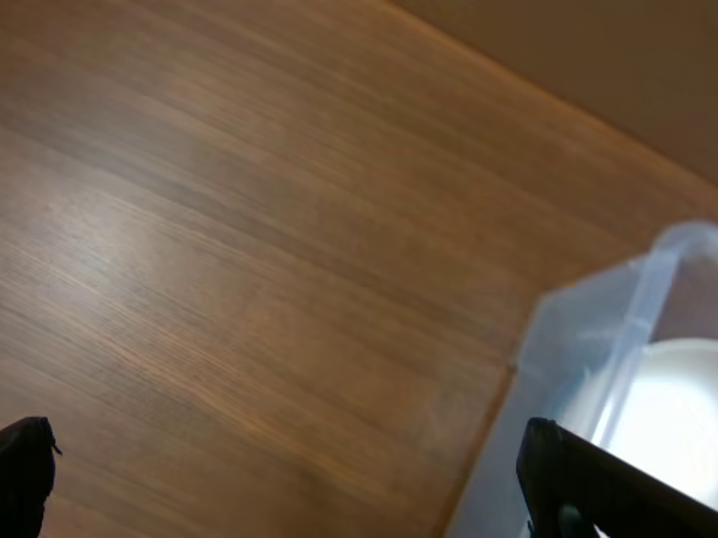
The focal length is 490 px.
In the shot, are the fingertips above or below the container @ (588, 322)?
below
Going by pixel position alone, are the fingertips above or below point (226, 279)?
below
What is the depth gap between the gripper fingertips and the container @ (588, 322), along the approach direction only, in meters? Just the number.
0.189
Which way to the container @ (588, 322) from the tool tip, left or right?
right
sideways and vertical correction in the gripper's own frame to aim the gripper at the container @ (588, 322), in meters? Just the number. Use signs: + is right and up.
0.189, -0.091
